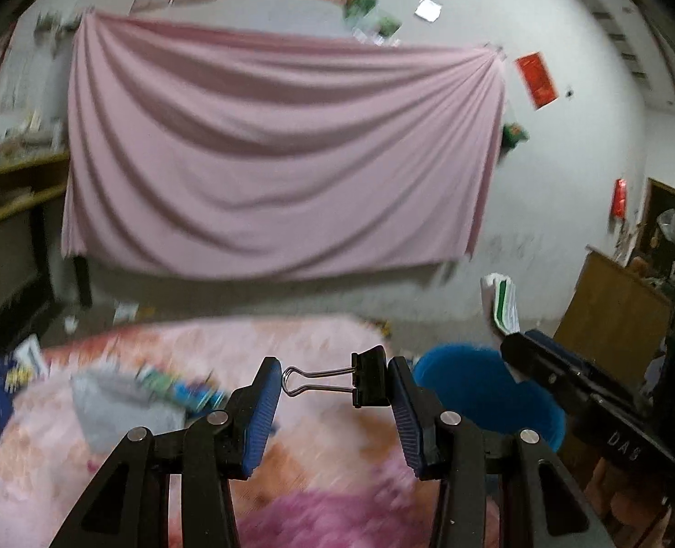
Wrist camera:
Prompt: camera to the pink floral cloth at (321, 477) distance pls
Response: Approx. 158 mm.

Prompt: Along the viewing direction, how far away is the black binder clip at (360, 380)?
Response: Approx. 107 mm.

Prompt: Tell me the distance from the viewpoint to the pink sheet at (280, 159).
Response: Approx. 913 mm.

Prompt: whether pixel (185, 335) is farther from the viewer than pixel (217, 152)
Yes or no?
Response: No.

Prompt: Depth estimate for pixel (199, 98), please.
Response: Approx. 734 mm.

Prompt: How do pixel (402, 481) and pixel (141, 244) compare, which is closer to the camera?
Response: Pixel (402, 481).

